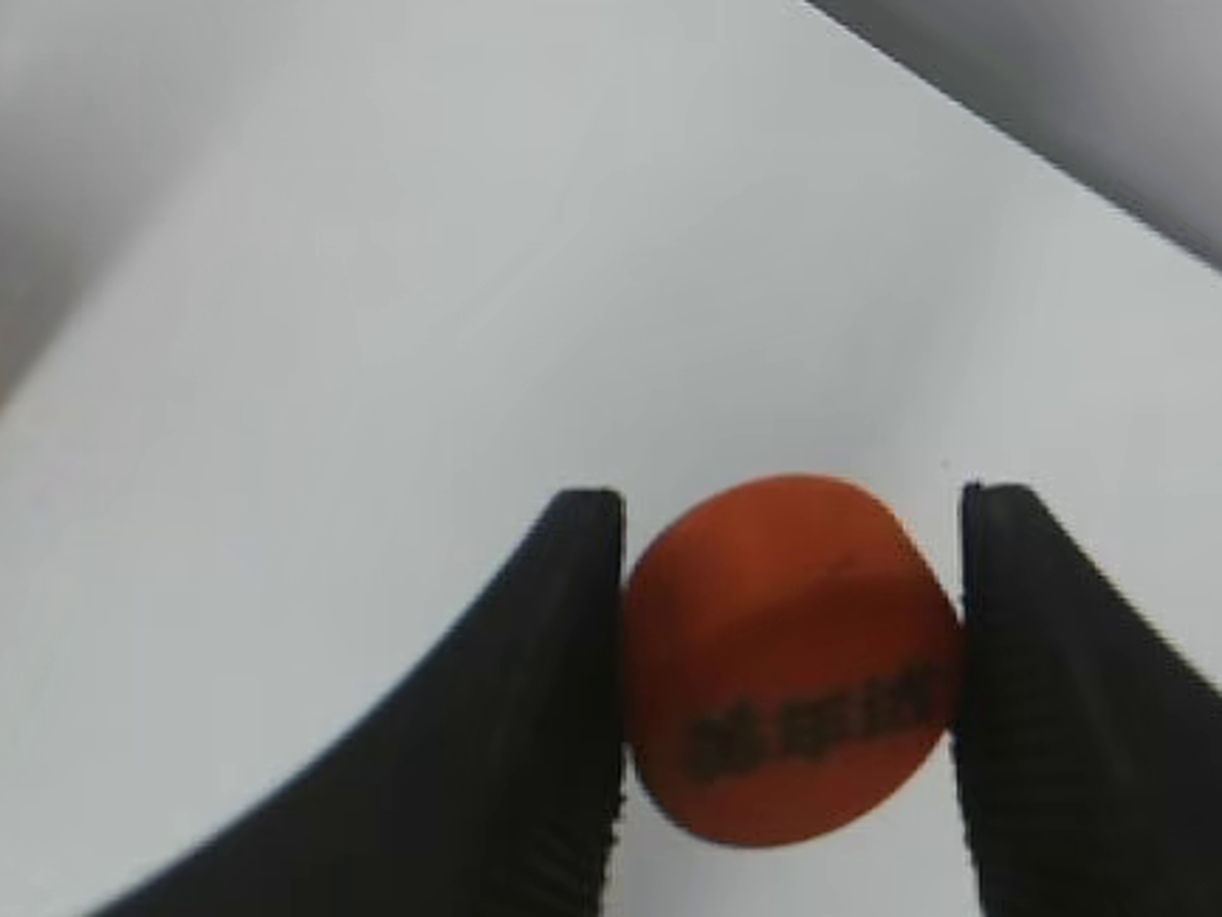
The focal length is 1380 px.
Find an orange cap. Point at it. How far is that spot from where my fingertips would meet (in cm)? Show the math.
Where the fingertips would meet: at (797, 597), depth ~ 12.1 cm
Orange cap: at (791, 658), depth ~ 10.8 cm
Forward = object depth - fingertip depth = 10.8 - 12.1 = -1.3 cm
Right of the fingertips ~ 0.0 cm
Down from the fingertips ~ 0.2 cm
Distance = sqrt(forward**2 + right**2 + down**2) = sqrt((-1.3)**2 + 0.0**2 + 0.2**2) = 1.3 cm
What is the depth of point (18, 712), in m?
0.42
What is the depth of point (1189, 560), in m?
0.56
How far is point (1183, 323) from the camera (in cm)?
58.8
